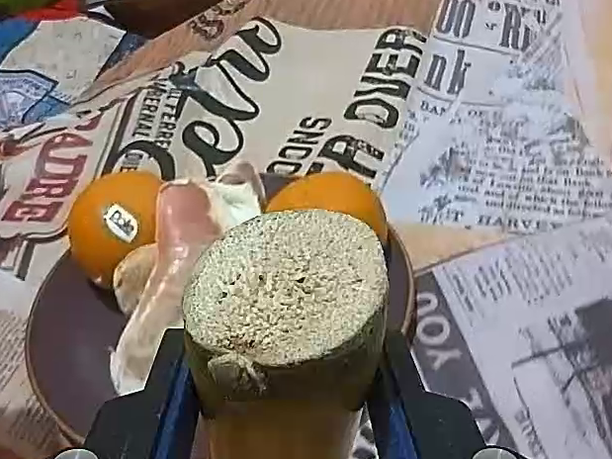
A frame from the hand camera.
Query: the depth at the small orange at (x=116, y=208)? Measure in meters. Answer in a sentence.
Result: The small orange at (x=116, y=208) is at a depth of 0.297 m.
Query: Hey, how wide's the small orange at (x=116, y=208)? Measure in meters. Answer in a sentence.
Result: The width of the small orange at (x=116, y=208) is 0.061 m.
